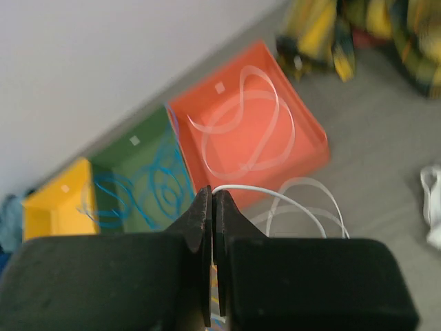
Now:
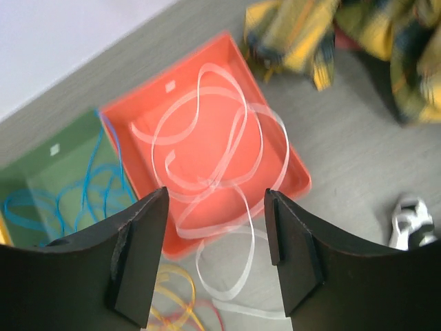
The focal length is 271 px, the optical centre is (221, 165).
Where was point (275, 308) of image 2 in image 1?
hidden
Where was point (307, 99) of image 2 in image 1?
[334, 89]
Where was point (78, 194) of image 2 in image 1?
[146, 176]
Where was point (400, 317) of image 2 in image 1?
on the gripper
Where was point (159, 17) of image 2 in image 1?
[219, 49]
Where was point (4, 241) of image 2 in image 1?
[91, 204]
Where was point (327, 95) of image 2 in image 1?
[352, 84]
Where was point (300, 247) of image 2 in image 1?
on the gripper
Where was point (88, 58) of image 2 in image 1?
[167, 82]
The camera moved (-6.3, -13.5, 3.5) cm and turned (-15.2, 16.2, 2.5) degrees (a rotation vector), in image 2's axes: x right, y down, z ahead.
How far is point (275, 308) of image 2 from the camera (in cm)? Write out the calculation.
Same point in image 1: hidden, so can't triangulate
Estimated depth: about 32.9 cm
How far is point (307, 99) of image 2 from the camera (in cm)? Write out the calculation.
Same point in image 1: (334, 89)
Lens distortion: small
Without the rotation = (334, 89) rotated by (15.2, -16.2, -2.5) degrees = (254, 9)
Shift in y = 9 - 99 = -90 px
Pixels from centre = 9 - 165 = -156 px
Depth = (focal length * move down - pixels from centre * move ahead) / shift = (271 * (-13.5) - (-156) * 3.5) / (-90) = (-3658.5 - (-546)) / (-90) = -3112.5 / (-90) = 34.6 cm
